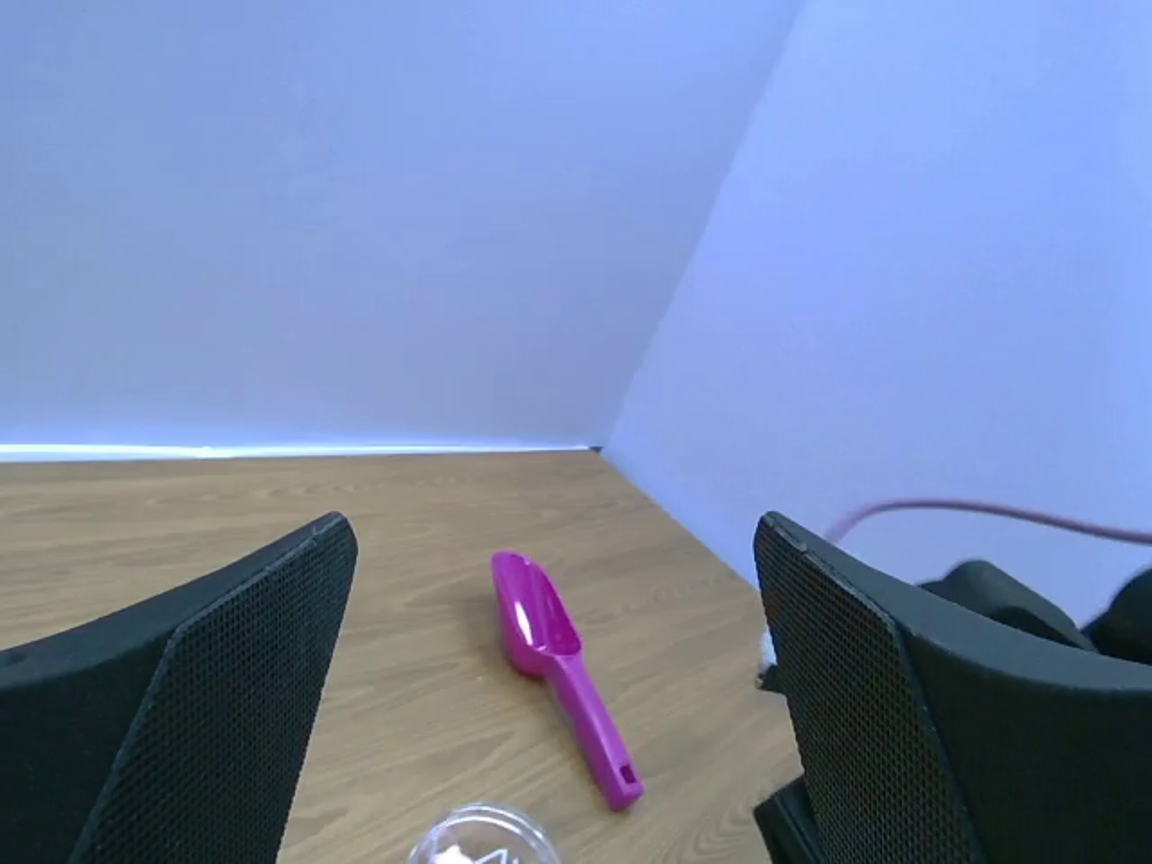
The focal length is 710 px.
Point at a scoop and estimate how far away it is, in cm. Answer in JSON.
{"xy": [542, 639], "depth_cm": 56.9}
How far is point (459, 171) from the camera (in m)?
0.686
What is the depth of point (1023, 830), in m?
0.064
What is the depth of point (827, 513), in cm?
82.9
